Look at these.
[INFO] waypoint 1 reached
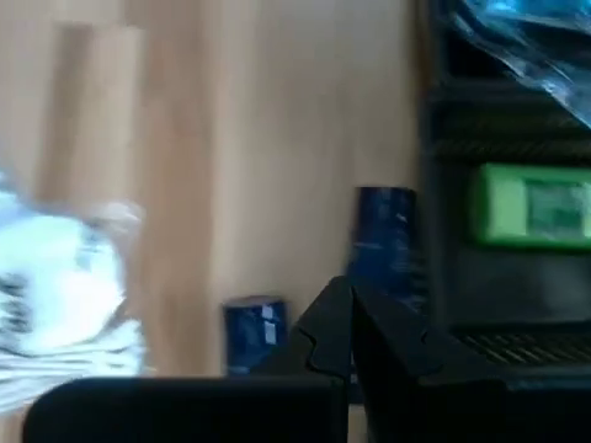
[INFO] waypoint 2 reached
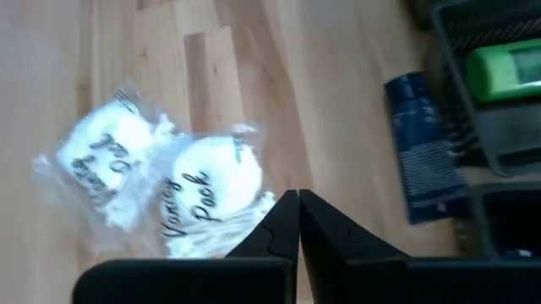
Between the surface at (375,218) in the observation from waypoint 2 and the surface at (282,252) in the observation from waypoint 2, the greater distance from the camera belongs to the surface at (375,218) in the observation from waypoint 2.
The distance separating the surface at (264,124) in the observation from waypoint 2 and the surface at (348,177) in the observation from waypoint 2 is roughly 3.0 in.
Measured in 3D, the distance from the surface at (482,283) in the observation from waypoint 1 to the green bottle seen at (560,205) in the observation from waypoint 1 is 2.0 in.
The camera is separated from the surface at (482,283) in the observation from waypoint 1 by 7.5 in.
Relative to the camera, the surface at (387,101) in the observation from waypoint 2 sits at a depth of 8.3 in.
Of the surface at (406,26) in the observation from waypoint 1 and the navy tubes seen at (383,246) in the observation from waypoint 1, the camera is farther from the surface at (406,26) in the observation from waypoint 1.
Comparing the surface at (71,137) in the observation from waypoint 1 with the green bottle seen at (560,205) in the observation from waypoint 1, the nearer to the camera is the green bottle seen at (560,205) in the observation from waypoint 1.
